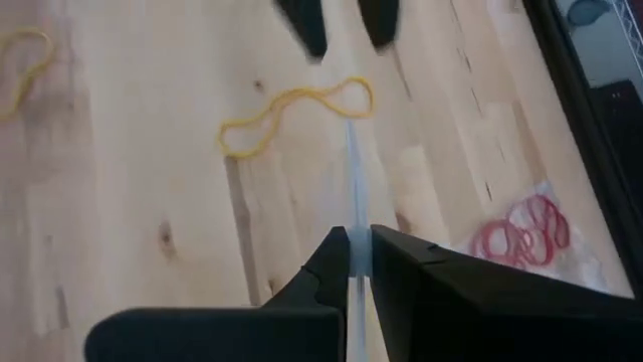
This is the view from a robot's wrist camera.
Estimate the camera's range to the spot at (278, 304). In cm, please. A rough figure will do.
6 cm.
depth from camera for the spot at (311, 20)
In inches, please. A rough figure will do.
4 in.
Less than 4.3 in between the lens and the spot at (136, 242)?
No.
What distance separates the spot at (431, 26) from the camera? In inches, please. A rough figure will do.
13 in.
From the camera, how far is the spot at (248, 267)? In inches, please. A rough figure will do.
10 in.
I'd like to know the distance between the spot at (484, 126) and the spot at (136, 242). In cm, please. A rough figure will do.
33 cm.
